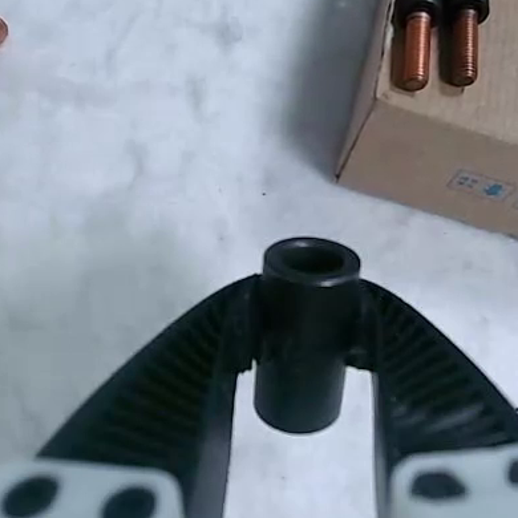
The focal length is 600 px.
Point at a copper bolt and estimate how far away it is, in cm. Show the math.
Pixel: (416, 36)
Edges: (414, 91), (417, 12)
Span in pixels = √((417 - 414)² + (91 - 12)²) = 79 px
Actual span ≈ 3.1 cm
Depth = focal length · actual span / span in pixels = 600 · 3.1 / 79 = 23.5 cm
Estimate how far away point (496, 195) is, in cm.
19.1
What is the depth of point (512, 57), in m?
0.245
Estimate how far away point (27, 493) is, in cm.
7.2
